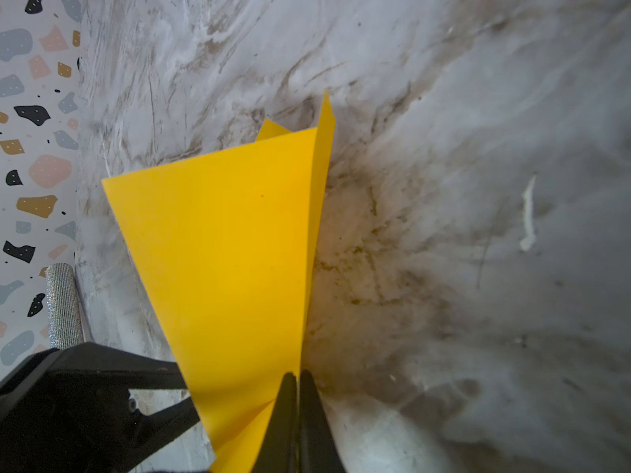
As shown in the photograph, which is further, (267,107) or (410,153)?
(267,107)

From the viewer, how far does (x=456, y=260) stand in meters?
0.09

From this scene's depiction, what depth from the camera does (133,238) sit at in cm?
8.9

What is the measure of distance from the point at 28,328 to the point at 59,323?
18.6 cm

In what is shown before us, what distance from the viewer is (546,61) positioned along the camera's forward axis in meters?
0.07

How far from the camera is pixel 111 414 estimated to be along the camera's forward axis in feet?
0.41

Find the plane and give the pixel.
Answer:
(227, 253)

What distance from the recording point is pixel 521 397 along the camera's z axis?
0.250 ft

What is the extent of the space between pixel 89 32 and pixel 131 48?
219mm

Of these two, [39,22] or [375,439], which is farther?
[39,22]

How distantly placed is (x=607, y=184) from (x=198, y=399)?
152 mm

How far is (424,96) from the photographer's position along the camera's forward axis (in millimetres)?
90

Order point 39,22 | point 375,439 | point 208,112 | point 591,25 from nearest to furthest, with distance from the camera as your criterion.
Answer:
point 591,25, point 375,439, point 208,112, point 39,22

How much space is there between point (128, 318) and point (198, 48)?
0.26 meters

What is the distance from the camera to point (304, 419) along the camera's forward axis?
71 millimetres

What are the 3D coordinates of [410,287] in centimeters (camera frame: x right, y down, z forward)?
(3.2, 1.6, 9.4)

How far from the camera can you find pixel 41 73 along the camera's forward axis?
1.422 feet

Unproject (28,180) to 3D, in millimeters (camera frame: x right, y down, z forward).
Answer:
(-514, -94, 441)
